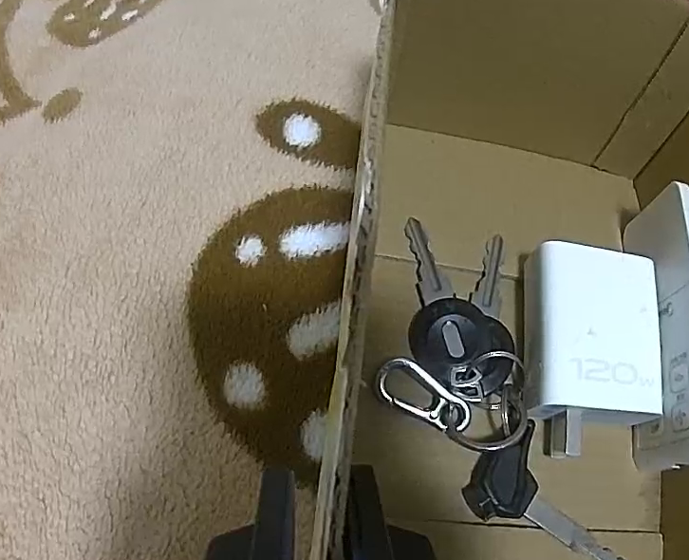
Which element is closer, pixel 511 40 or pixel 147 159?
pixel 511 40

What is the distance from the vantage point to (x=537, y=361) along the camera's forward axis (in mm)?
198

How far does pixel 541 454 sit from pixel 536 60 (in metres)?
0.15

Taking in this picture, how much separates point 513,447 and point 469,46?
0.15 meters

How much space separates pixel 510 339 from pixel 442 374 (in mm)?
31

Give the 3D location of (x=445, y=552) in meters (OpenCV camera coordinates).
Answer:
(0.036, 0.093, 0.184)

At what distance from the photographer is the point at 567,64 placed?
21.2 centimetres

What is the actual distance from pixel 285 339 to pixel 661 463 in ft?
0.49

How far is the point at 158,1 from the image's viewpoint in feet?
1.04

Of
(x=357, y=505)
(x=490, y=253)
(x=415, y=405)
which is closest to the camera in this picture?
(x=357, y=505)

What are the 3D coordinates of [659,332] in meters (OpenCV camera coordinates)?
(0.120, 0.018, 0.200)

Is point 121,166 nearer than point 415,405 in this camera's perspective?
No

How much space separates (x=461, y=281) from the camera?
0.23m

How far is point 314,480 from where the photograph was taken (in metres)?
0.19

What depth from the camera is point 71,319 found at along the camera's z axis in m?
0.21

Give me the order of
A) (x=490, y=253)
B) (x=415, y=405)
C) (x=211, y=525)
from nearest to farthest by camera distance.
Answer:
(x=211, y=525)
(x=415, y=405)
(x=490, y=253)

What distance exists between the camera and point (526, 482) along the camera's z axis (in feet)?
0.64

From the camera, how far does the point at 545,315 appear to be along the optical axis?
202mm

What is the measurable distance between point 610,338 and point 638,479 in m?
0.06

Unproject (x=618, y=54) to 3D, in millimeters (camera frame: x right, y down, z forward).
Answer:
(108, -91, 202)

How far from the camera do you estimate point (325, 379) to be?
0.681 feet

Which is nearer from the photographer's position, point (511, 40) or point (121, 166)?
point (511, 40)

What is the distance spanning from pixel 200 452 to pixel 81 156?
153 millimetres
